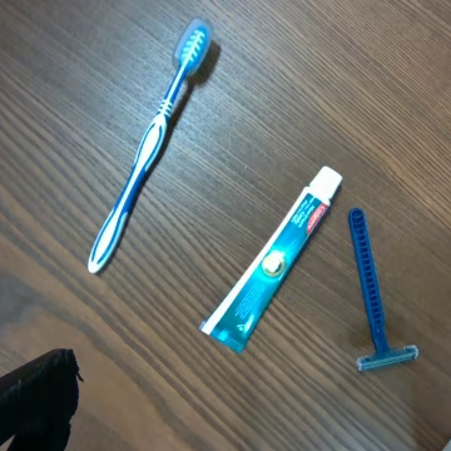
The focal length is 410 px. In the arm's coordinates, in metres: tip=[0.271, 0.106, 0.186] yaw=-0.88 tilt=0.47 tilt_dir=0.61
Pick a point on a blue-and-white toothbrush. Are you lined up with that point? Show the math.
Blue-and-white toothbrush: pixel (194, 41)
Where the gripper would land: (262, 278)
Gap right in the image ≈ -0.047 m
Gap up in the image ≈ 0.158 m
Image right, in the arm's axes = (cos(yaw), sin(yaw)) = (cos(-0.88), sin(-0.88)) = (0.637, -0.771)
Image up, in the arm's axes = (-sin(yaw), cos(yaw)) = (0.771, 0.637)
Move = gap right · image right + gap up · image up = -0.047 · (0.637, -0.771) + 0.158 · (0.771, 0.637) = (0.092, 0.137) m
New position = tip + move = (0.271, 0.106) + (0.092, 0.137) = (0.363, 0.243) m
Distance to move = √(0.092² + 0.137²) = 0.165 m
Lined up (within 0.02 m)? 0.165 ≥ 0.02, so no
